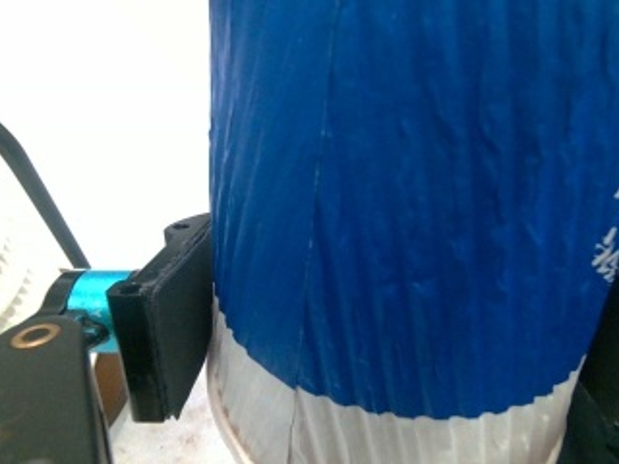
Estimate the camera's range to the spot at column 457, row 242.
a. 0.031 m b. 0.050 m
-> b
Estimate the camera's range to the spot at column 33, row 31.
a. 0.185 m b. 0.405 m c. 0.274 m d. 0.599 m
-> b
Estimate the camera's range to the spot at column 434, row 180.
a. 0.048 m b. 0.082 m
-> a
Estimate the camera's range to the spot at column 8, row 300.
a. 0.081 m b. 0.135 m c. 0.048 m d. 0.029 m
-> b
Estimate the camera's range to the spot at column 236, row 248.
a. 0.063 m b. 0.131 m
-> a
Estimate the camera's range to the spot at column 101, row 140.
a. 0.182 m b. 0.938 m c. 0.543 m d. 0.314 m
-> d
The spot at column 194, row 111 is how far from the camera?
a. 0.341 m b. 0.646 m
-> a
